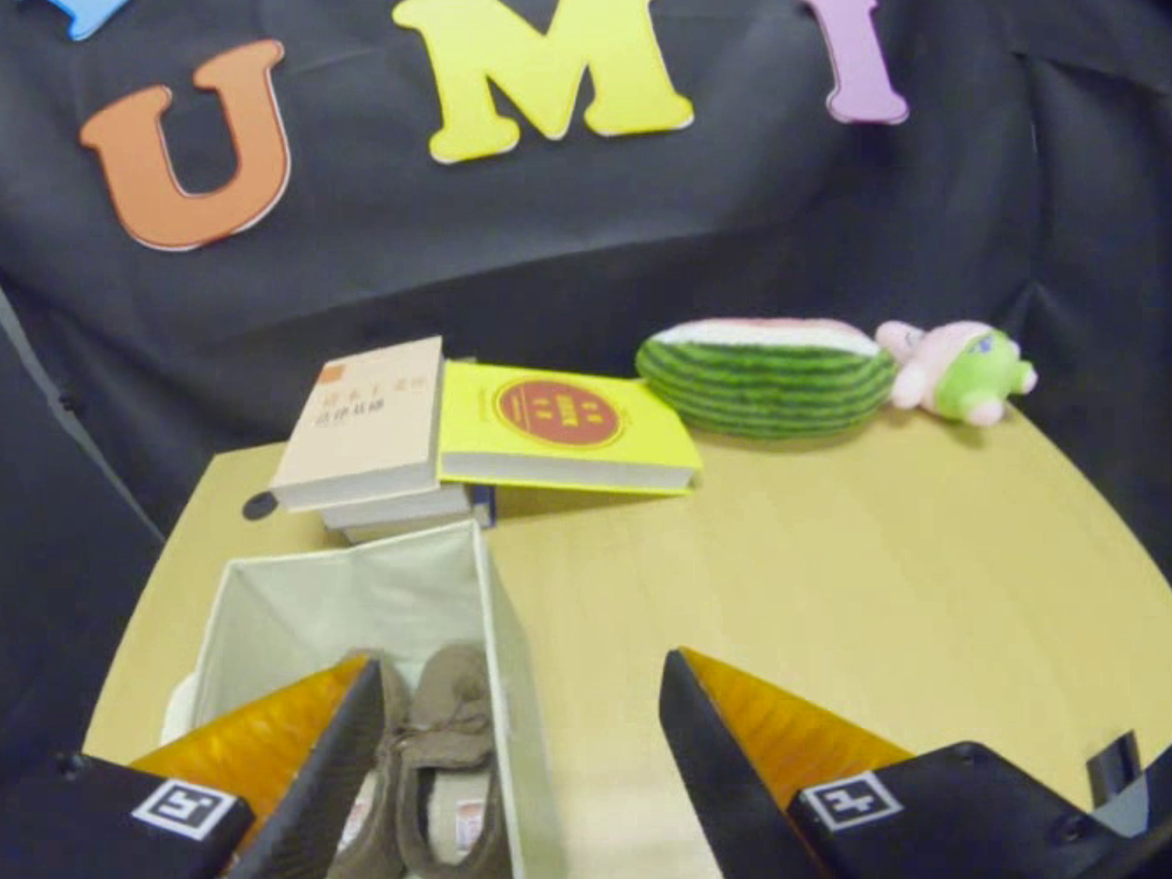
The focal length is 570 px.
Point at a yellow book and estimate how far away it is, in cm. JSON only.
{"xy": [562, 430], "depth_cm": 57.5}
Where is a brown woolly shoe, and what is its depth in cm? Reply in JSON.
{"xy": [446, 751], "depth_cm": 35.3}
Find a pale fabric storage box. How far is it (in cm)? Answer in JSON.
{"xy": [399, 597], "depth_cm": 39.4}
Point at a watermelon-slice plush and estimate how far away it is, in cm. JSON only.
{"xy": [765, 378], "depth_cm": 55.3}
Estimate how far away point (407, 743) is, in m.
0.36
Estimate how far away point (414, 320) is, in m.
0.78
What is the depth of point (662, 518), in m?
0.56
